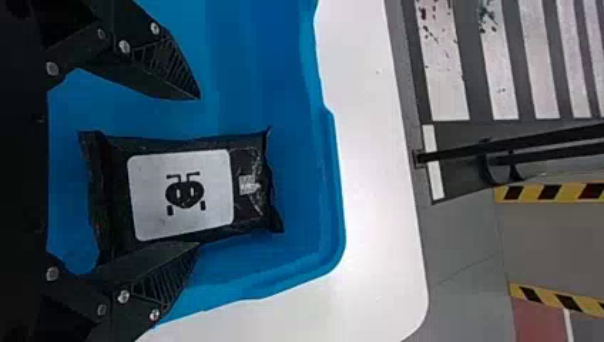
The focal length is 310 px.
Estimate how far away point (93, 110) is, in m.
0.212
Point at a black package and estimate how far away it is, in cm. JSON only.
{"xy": [183, 190], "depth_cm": 20.9}
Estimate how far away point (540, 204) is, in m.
1.871
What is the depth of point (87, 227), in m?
0.203
